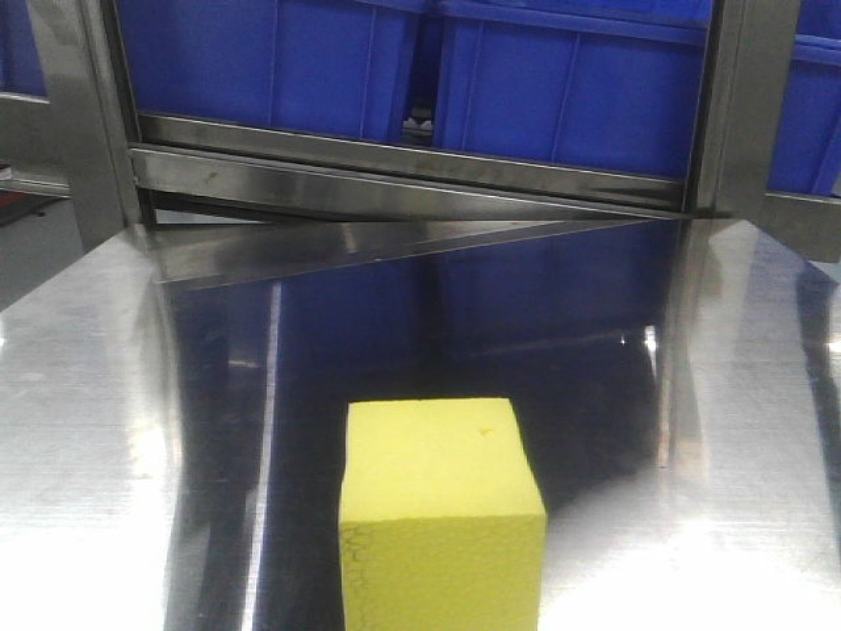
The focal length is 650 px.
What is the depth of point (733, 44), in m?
0.598
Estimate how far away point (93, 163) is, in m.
0.639
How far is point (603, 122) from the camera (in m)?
0.701
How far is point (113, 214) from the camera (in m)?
0.662
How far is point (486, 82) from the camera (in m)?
0.691
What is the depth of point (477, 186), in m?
0.697
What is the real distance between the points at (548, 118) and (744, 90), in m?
0.190
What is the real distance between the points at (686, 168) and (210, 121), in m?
0.513
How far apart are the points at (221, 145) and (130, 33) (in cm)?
15.2
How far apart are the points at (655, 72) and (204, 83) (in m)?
0.481
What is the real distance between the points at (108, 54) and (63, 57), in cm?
3.9
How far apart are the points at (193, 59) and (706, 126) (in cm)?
53.2
